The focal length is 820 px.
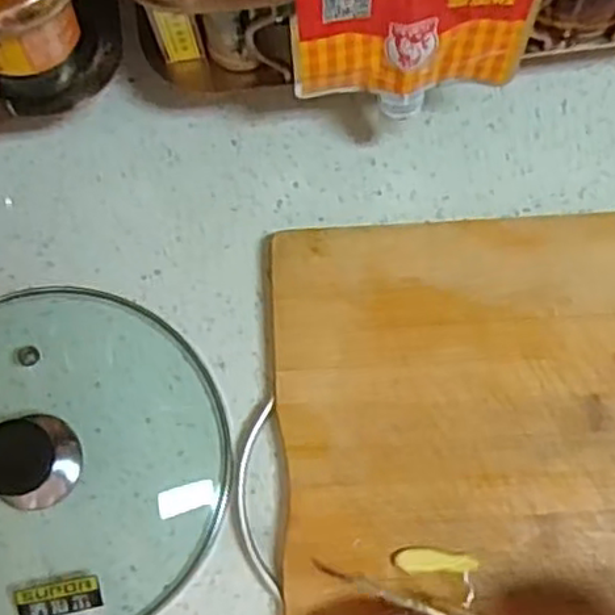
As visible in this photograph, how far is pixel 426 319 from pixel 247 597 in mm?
184

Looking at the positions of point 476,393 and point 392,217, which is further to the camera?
point 392,217

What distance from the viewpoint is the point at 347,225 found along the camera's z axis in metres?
0.50

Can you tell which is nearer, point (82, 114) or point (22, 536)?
point (22, 536)

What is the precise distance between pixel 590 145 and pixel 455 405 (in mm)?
188

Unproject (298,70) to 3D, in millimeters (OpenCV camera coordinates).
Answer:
(-4, -120, 422)

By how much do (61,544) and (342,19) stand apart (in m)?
0.32

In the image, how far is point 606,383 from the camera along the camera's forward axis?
0.46m

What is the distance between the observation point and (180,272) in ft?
1.64

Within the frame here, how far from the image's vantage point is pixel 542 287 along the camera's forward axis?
1.537 feet

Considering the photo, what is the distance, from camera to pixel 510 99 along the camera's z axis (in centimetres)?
52.0

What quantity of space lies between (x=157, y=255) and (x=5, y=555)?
19.2 centimetres

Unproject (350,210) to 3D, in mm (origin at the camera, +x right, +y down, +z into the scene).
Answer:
(26, -59, 506)

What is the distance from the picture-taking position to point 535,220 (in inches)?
18.79

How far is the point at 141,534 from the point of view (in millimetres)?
461

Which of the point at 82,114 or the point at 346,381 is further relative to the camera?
the point at 82,114

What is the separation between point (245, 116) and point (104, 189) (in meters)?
0.10

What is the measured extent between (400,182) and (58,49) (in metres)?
0.21

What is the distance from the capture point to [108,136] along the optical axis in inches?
20.63

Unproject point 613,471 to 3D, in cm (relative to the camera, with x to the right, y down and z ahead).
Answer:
(16.9, 9.1, 44.5)

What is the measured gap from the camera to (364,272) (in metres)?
0.47
